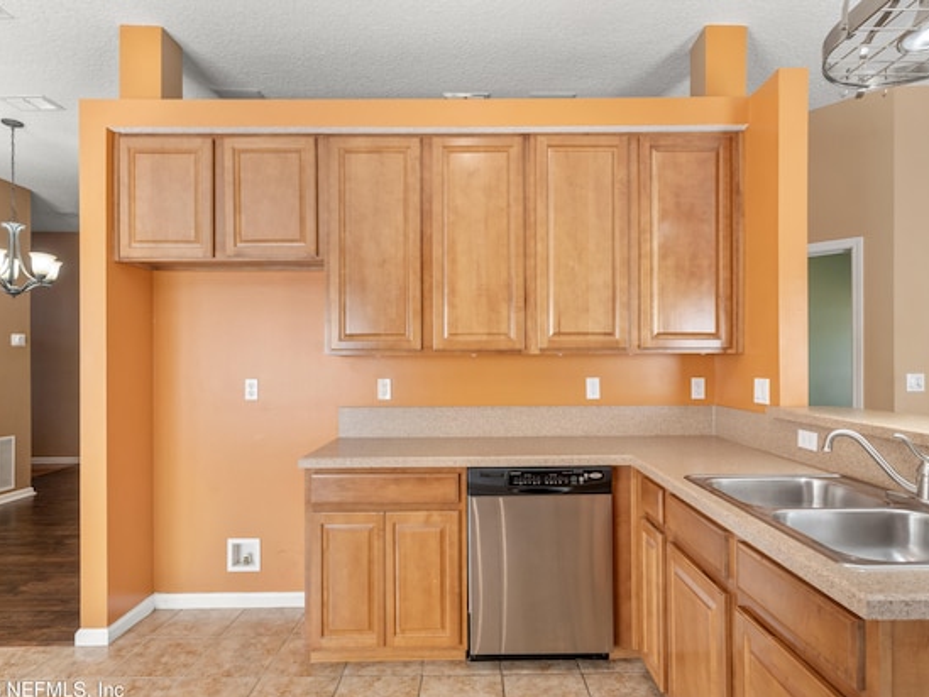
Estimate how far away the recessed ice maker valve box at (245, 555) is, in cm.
335.7
